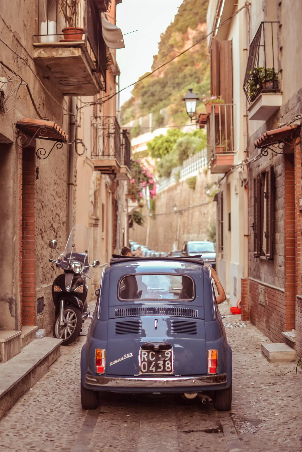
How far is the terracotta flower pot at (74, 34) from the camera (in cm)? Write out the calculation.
Edge pixels: (61, 31), (84, 30)
Real span ≈ 38.5 cm
Span in the image = √((84 - 61)² + (31 - 30)²) = 23 px
Focal length ≈ 570 px
Depth = focal length × real span / span in the image = 570 × 38.5 / 23 = 954.1 cm
